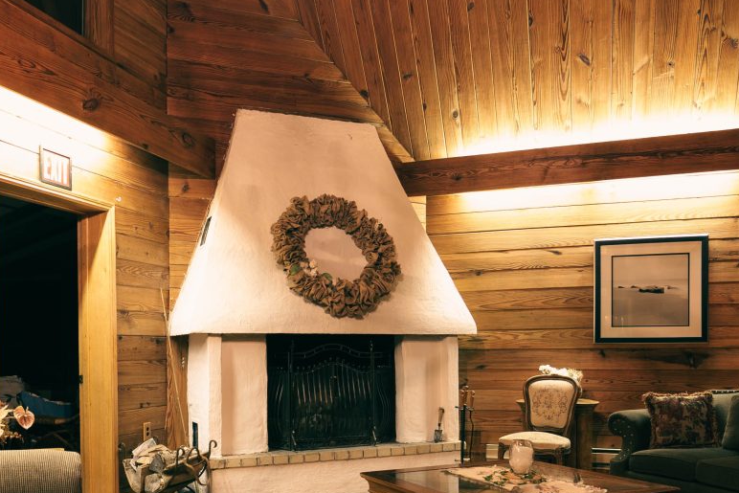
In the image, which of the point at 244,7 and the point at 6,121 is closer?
the point at 6,121

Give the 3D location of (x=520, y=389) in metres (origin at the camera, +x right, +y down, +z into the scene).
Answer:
(1.21, 1.20, 5.89)

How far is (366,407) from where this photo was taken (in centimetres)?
526

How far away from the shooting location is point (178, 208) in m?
5.20

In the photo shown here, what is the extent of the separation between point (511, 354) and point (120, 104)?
3499 mm

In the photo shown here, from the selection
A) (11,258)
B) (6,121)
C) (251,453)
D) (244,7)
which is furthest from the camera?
(11,258)

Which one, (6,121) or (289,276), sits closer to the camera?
(6,121)

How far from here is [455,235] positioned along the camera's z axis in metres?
6.25

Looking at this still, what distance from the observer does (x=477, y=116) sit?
5.99m

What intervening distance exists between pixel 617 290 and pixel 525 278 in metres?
0.72

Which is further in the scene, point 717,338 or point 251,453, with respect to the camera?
point 717,338

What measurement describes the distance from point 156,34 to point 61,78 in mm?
1179

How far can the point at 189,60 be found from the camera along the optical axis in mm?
5222

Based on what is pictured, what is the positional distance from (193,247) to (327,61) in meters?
1.77

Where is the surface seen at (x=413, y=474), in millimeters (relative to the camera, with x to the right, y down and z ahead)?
(196, 1081, 3294)

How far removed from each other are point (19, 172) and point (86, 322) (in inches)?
41.9

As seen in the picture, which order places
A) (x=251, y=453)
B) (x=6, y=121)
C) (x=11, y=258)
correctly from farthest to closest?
(x=11, y=258), (x=251, y=453), (x=6, y=121)

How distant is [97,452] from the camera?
438 centimetres

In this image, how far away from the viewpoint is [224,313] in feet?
15.2

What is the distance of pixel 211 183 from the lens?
5360 mm

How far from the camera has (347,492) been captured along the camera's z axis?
4.86 metres

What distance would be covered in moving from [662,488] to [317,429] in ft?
8.71

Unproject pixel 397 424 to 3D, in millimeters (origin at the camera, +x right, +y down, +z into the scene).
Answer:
(195, 1350, 5282)
